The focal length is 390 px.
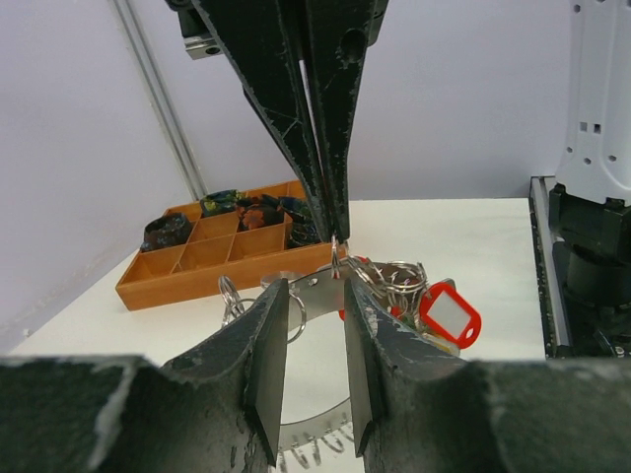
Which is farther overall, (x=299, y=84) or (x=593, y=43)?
(x=593, y=43)

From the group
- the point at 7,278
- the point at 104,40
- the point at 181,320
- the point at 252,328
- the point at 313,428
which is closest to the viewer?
the point at 252,328

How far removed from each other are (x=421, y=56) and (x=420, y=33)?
0.111 feet

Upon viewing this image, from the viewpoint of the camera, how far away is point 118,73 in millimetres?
752

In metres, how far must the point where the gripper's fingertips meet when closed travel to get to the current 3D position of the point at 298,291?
0.015

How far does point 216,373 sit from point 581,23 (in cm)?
33.7

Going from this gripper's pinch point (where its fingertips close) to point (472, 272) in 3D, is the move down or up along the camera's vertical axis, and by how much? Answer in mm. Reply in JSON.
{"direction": "down", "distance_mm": 29}

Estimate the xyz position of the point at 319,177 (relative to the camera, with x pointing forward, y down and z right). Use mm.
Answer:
(140, -21, -1)

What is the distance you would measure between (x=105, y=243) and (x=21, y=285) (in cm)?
15.8

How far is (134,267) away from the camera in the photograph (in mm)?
615

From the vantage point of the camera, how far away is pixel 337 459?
332 mm

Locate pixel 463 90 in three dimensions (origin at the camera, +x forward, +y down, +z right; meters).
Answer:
(0.633, -0.241, 0.236)

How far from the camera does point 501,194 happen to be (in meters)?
0.707

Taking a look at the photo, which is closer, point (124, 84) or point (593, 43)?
point (593, 43)

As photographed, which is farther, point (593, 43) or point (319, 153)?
point (593, 43)

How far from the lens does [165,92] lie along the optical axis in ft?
2.730

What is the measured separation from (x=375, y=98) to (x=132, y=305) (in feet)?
1.745

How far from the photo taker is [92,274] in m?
0.697

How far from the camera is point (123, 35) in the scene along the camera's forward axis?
0.760 metres

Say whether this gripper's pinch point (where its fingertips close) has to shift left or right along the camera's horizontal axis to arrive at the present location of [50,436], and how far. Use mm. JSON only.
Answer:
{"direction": "left", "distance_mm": 19}

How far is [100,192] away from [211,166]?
0.258m

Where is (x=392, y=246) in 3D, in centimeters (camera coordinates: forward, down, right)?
(58.8, 1.7, 10.9)

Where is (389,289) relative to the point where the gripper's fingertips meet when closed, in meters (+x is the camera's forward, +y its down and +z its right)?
(0.027, 0.005, 0.034)

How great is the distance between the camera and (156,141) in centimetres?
84.1

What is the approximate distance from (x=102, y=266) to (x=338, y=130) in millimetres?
729

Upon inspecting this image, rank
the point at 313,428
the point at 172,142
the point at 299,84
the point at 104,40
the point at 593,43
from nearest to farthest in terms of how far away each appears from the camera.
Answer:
the point at 299,84 → the point at 593,43 → the point at 313,428 → the point at 104,40 → the point at 172,142

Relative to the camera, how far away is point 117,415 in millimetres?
31
